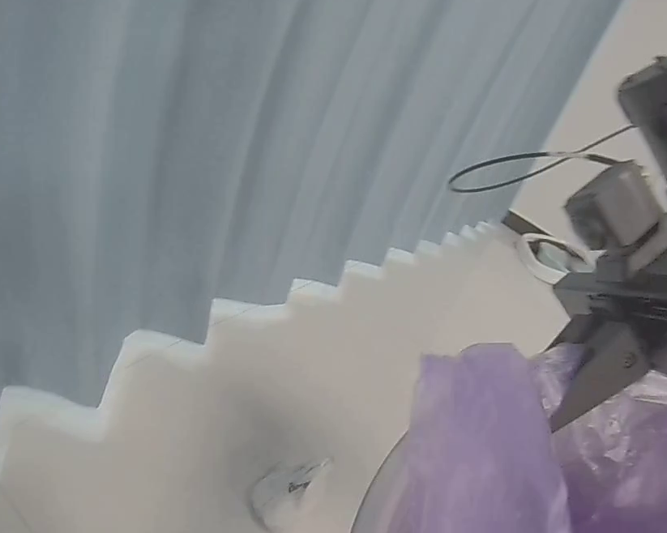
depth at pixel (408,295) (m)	1.145
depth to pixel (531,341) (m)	1.170
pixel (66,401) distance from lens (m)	0.551
